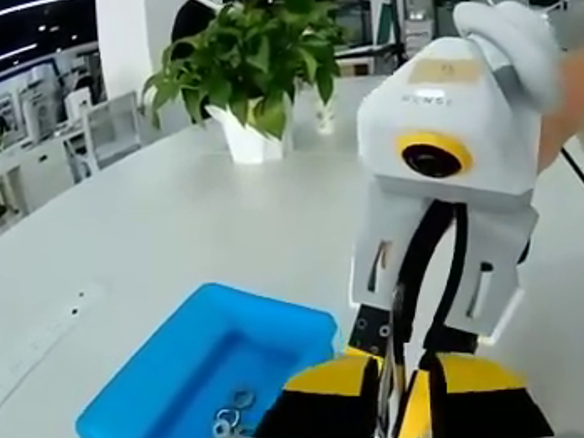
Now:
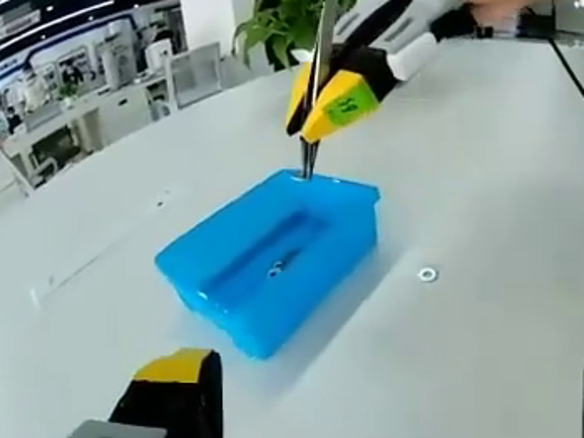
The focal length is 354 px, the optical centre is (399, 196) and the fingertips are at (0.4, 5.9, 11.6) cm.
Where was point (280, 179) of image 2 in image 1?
[207, 293]
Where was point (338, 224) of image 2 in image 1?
[291, 356]
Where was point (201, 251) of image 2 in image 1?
[127, 405]
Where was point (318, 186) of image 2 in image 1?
[258, 305]
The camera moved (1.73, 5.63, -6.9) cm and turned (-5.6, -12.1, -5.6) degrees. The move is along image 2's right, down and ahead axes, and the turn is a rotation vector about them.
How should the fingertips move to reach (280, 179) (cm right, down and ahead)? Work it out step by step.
Same point in image 1: (207, 293)
Lens distortion: too large to triangulate
Estimated depth ≈ 33.9 cm
Right of the camera ≈ -11.9 cm
Down from the camera ≈ -1.7 cm
From the fingertips = (right, down, depth) − fingertips = (-11.9, -1.7, 33.9) − (0.4, 5.9, 11.6) = (-12.3, -7.6, 22.3) cm
If I closed now, would that point be between the fingertips? no
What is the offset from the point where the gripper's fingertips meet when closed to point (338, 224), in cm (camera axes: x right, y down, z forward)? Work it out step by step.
Same point in image 1: (291, 356)
Lens distortion: too large to triangulate
Estimated depth ≈ 26.0 cm
Right of the camera = (x − centre x) × depth ÷ focal length = (338 − 399) × 26.0 ÷ 354 = -4.5 cm
Down from the camera = (y − centre y) × depth ÷ focal length = (224 − 196) × 26.0 ÷ 354 = 2.1 cm
From the fingertips = (right, down, depth) − fingertips = (-4.5, 2.1, 26.0) − (0.4, 5.9, 11.6) = (-4.9, -3.8, 14.4) cm
If I closed now, would that point be between the fingertips? no
